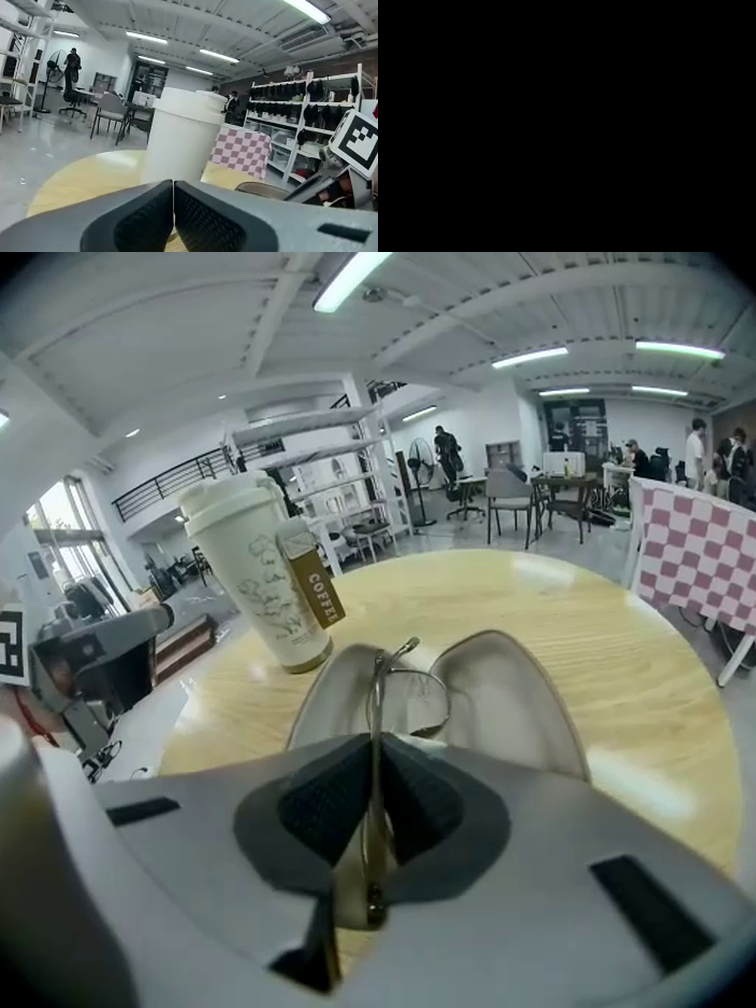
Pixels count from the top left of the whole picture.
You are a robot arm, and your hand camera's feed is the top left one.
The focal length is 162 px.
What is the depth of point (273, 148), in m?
2.948
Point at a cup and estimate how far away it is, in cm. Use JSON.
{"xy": [184, 136], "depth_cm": 16.3}
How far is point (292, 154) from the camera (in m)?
2.337
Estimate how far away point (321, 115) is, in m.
2.026
